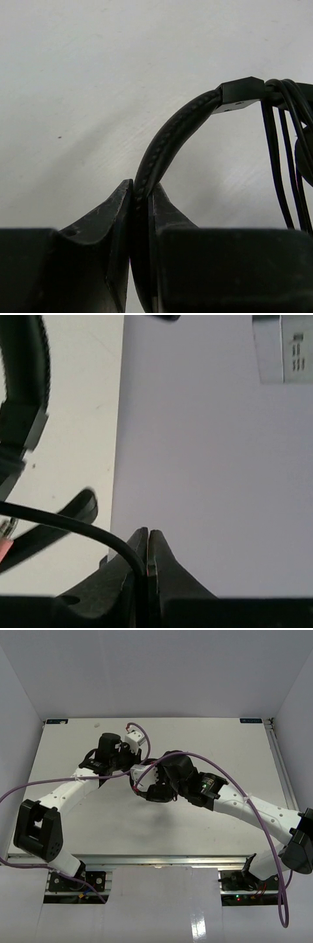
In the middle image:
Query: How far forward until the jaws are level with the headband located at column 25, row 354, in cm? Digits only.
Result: 9.3
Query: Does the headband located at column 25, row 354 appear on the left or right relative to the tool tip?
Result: left
